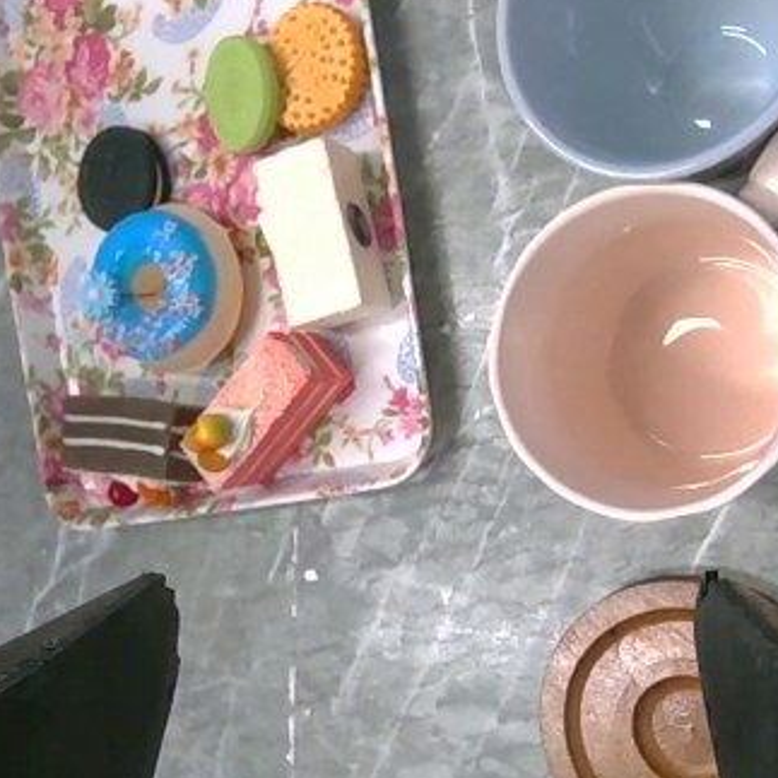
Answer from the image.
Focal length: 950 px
### How far left or right should I steer the arm to line up with the floral tray @ column 99, row 3? A rough figure will do. Don't use digits.
One hundred sixty-five millimetres to the left

### Tell me the along-axis distance from the gripper's tips to the floral tray @ column 99, row 3. A rough figure will do. Don't use digits.
Three hundred fifty-five millimetres

### Is the gap between the fingertips and the donut @ column 164, row 280 smaller than 680 millimetres? (yes/no)
Yes

